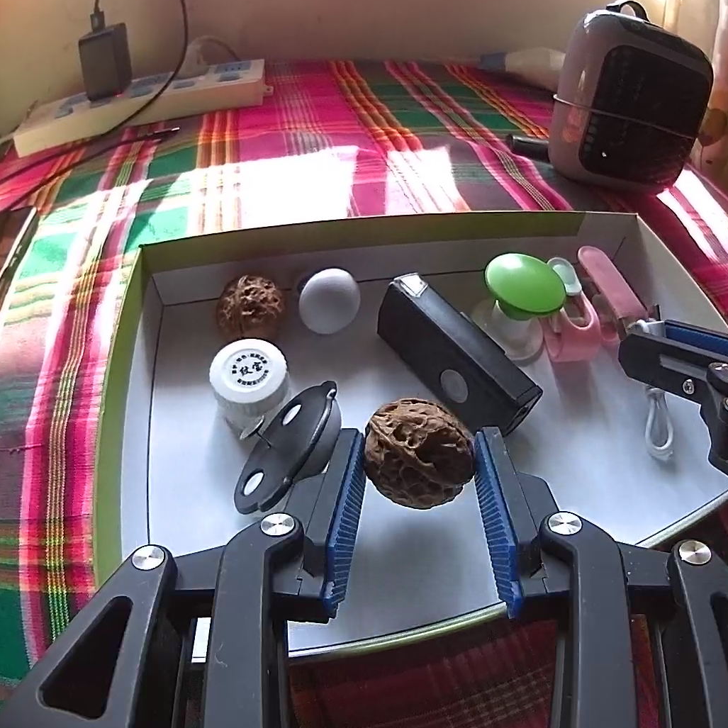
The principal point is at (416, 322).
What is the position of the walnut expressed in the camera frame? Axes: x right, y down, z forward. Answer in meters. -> (0.000, 0.033, 0.105)
